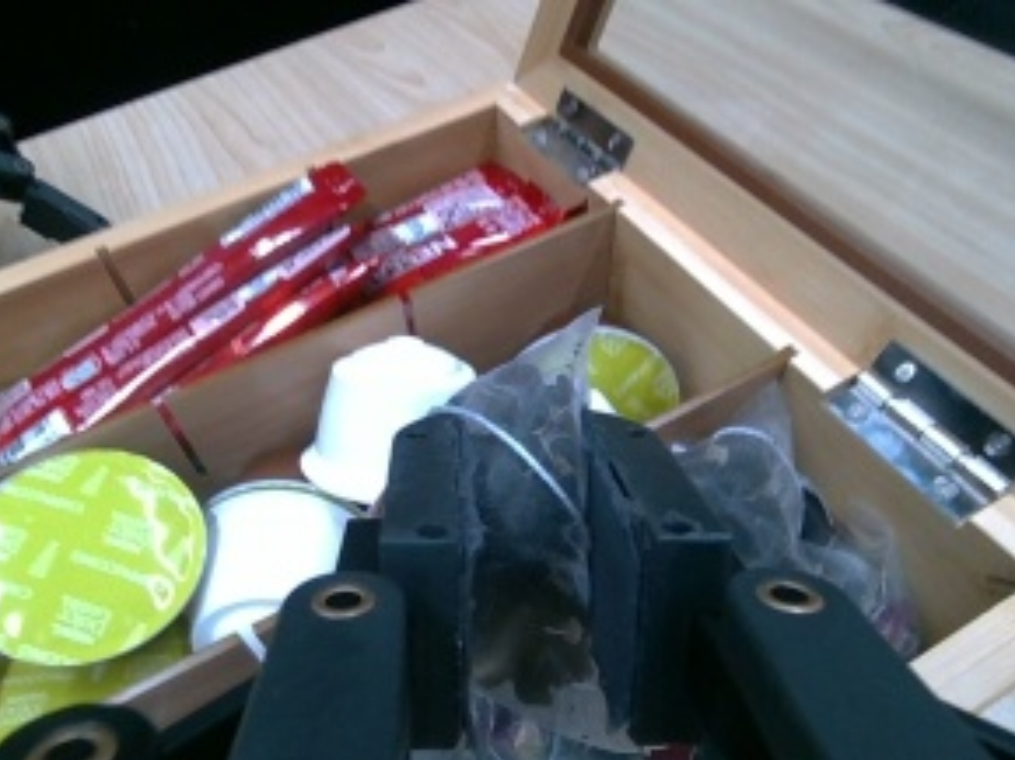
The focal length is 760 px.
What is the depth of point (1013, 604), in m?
0.141
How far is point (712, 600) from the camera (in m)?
0.076
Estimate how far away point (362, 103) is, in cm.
40.5
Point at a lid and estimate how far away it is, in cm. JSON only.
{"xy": [992, 190], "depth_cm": 32.1}
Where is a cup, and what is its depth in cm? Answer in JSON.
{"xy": [397, 376], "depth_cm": 18.7}
